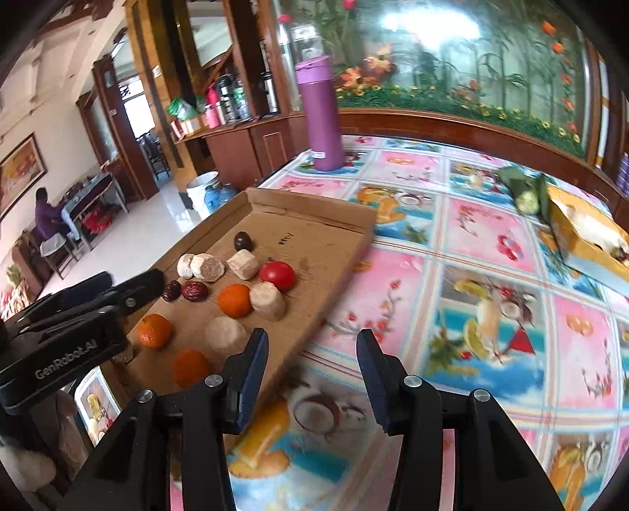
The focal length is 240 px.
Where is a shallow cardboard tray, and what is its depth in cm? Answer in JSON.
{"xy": [322, 236], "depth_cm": 28.0}
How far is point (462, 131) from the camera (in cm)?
83.8
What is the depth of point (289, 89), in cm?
111.7
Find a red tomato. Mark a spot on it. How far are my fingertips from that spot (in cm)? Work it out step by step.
Where the fingertips would meet: at (312, 337), depth ≈ 12.9 cm
Red tomato: at (276, 272), depth ≈ 21.7 cm
Forward = object depth - fingertip depth = 21.7 - 12.9 = 8.8 cm
Right of the fingertips ≈ -3.2 cm
Down from the fingertips ≈ -3.6 cm
Total distance = sqrt(forward^2 + right^2 + down^2) = sqrt(8.8^2 + (-3.2)^2 + (-3.6)^2) = 10.0 cm
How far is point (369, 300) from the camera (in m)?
0.213
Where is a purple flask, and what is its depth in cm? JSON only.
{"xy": [315, 78], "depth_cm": 30.4}
